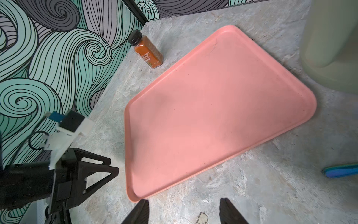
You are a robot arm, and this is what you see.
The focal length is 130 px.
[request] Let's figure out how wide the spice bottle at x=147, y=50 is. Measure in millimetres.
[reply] 52 millimetres
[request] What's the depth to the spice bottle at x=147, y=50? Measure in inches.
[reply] 14.6 inches
